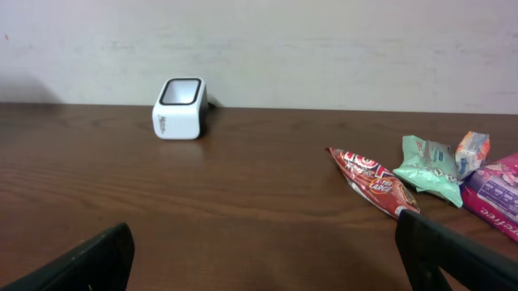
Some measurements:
How far away from the fingertips is the pink packet? A rough figure will do. Tell me briefly. 0.33m, roughly.
